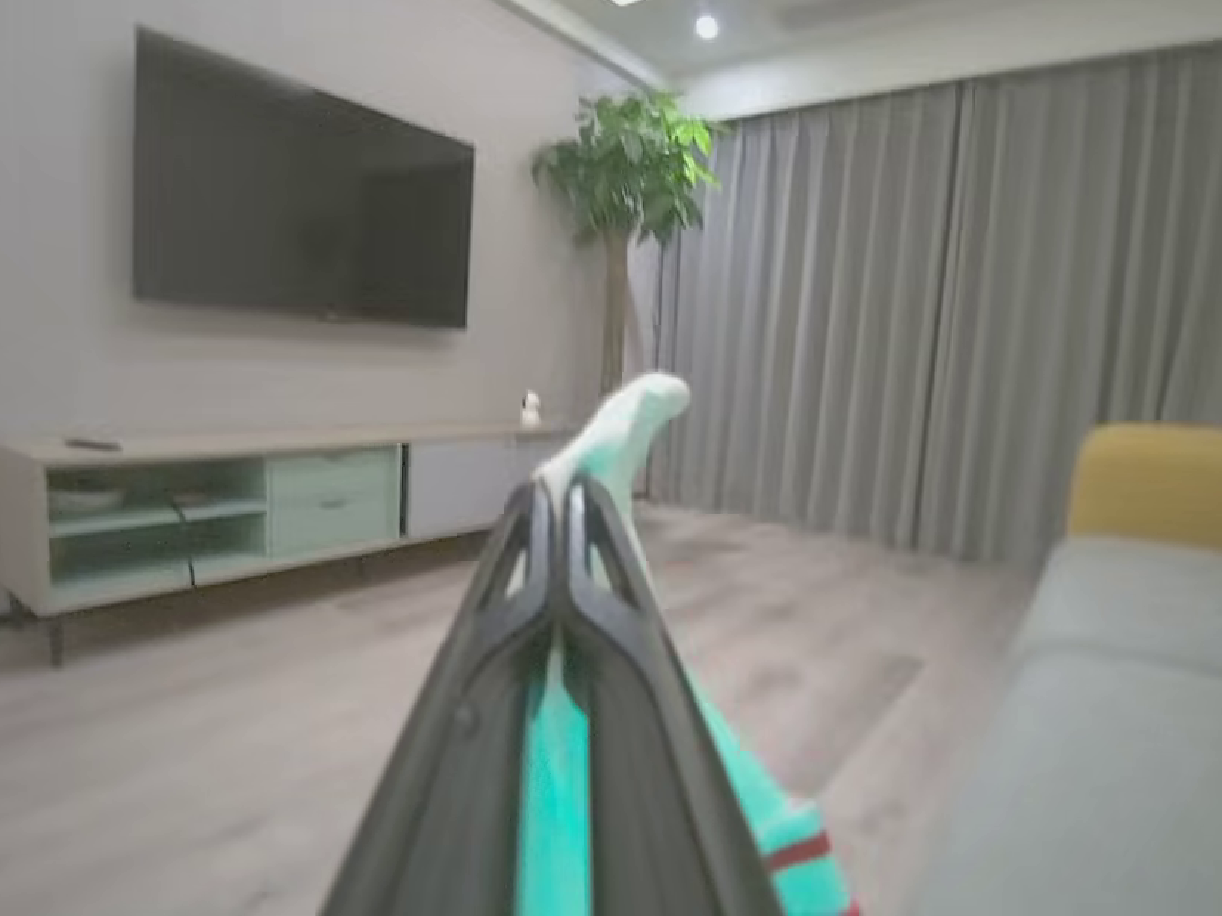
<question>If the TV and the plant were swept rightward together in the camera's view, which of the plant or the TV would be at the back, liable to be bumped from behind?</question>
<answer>the TV</answer>
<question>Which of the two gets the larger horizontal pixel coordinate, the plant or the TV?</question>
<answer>the plant</answer>
